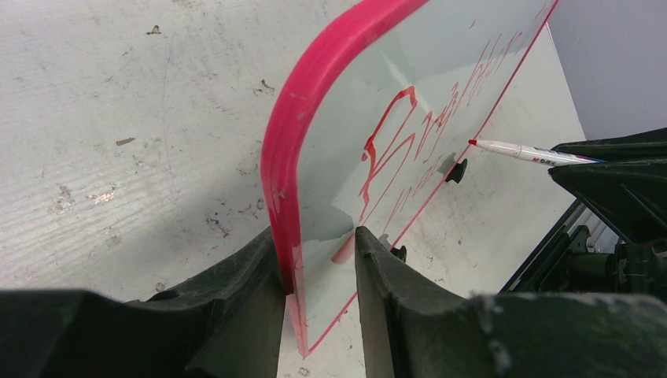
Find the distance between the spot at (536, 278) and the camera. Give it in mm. 501 millimetres
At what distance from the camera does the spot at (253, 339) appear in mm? 89 millimetres
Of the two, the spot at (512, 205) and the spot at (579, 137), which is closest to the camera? the spot at (512, 205)
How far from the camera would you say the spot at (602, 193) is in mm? 217 millimetres
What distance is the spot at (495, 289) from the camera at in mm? 454 millimetres
